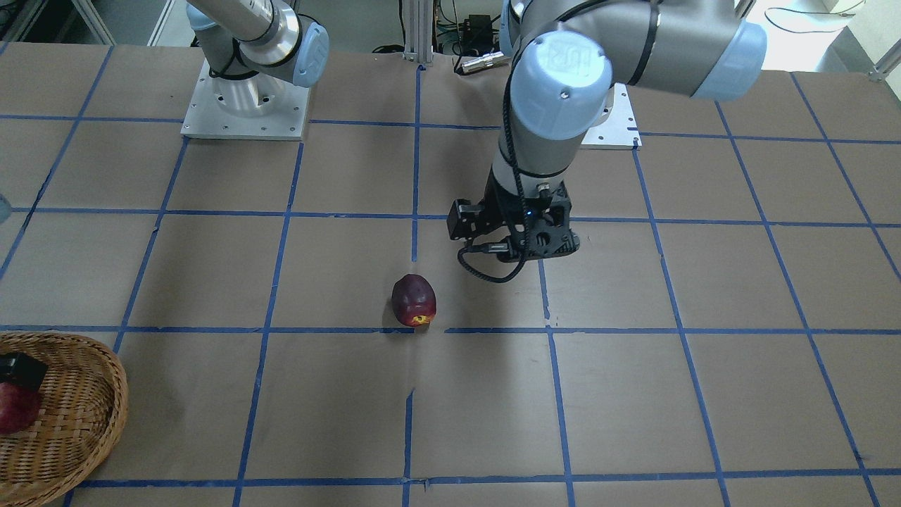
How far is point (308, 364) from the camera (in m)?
0.821
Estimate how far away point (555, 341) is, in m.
0.854
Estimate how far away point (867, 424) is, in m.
0.807
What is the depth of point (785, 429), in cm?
79.7
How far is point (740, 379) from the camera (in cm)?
83.5
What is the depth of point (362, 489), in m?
0.725
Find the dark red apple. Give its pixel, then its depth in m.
(413, 297), 0.805 m
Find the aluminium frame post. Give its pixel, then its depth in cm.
(417, 14), 109.0 cm
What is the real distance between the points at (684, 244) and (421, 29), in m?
0.736
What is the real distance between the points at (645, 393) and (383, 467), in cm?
44.2
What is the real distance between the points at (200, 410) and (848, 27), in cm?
320.6
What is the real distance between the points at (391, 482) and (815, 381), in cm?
73.1
